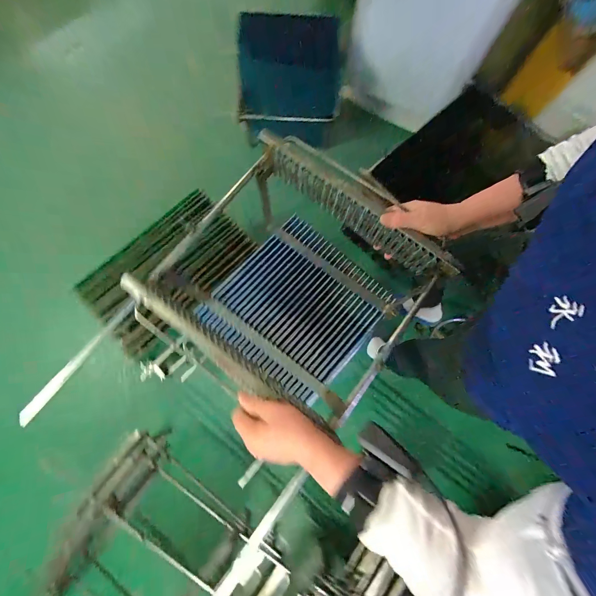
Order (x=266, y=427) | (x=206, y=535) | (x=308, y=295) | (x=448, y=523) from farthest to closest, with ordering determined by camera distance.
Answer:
(x=206, y=535), (x=308, y=295), (x=266, y=427), (x=448, y=523)

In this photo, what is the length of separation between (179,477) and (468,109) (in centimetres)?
181.3

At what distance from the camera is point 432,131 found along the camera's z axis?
124.2 cm

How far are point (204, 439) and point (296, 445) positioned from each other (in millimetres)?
1101

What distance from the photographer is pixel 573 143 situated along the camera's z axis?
386mm

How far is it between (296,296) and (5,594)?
1.990 metres

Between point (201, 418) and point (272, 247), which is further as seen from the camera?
point (201, 418)

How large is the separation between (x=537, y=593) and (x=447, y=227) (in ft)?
1.382

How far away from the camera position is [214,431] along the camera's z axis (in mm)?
1340

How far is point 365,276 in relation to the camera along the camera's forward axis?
729 mm

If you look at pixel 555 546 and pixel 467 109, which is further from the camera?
pixel 467 109

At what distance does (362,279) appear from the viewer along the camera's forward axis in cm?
72.7

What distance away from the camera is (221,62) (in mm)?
435

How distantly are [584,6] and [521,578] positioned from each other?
67.54 inches

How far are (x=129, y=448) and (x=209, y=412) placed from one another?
40.1cm

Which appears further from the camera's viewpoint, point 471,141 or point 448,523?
point 471,141

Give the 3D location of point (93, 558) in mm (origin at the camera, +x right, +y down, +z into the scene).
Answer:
(-684, 872, 978)

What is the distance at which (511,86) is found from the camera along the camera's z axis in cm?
116.5

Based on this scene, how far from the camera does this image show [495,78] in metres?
1.144

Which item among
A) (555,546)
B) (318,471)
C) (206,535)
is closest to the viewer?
(555,546)

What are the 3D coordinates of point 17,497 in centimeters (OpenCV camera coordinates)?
(-137.4, 97.9, 143.2)

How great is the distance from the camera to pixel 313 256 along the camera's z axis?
744 mm

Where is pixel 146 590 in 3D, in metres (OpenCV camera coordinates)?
(-0.515, 0.997, 0.995)
